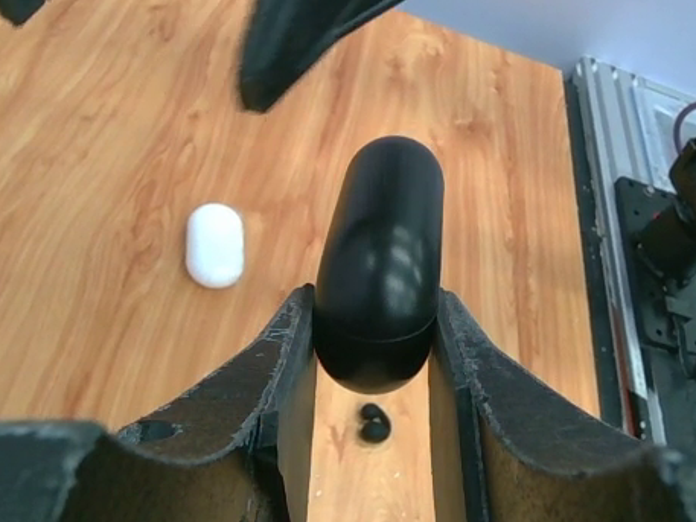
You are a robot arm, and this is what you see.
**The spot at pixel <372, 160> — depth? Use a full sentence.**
The range from the camera to the spot at pixel <372, 160> is 15.0 cm.

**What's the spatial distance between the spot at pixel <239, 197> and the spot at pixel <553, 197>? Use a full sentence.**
The spot at pixel <553, 197> lies at a distance from the spot at pixel <239, 197> of about 30.9 cm.

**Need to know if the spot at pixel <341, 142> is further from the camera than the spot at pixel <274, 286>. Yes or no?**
Yes.

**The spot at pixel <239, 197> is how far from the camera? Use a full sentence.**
Looking through the camera, the spot at pixel <239, 197> is about 52.4 cm away.

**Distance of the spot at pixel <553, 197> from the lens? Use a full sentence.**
In camera coordinates, the spot at pixel <553, 197> has a depth of 63.7 cm.

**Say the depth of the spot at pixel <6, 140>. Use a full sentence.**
Looking through the camera, the spot at pixel <6, 140> is about 49.0 cm away.

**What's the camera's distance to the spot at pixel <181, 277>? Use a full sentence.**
Measured from the camera, the spot at pixel <181, 277> is 47.0 cm away.

